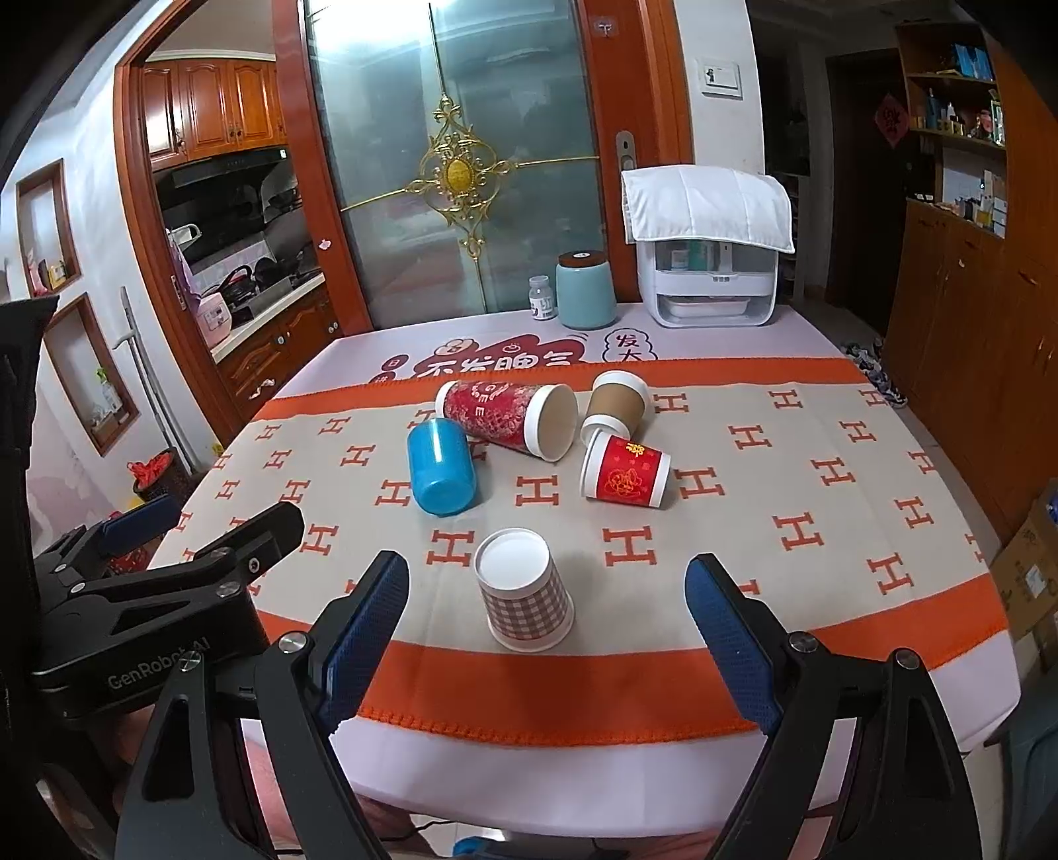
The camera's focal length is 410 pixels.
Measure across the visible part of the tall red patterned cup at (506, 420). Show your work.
Real span ~ 7.3 cm
Edge pixels: (505, 446), (508, 382)
Apparent span = sqrt((508 - 505)**2 + (446 - 382)**2) = 64 px
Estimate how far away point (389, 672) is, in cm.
29.4
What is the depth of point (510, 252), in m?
0.841
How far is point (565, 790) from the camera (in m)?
0.211
